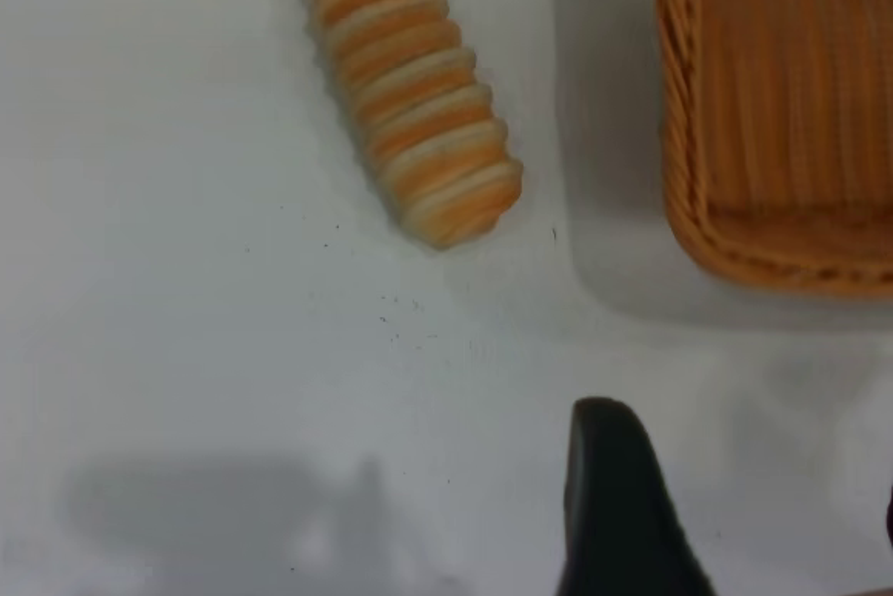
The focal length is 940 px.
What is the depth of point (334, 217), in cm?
42.9
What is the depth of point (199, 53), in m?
0.436
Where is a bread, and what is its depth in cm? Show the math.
Pixel: (433, 139)
Opposite edges: (351, 114), (475, 60)
Span in the image = sqrt((475 - 351)^2 + (114 - 60)^2) = 135 px
True span ≈ 6.1 cm
Depth = focal length * true span / span in the image = 940 * 6.1 / 135 = 42.5 cm
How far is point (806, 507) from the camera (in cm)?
43.8
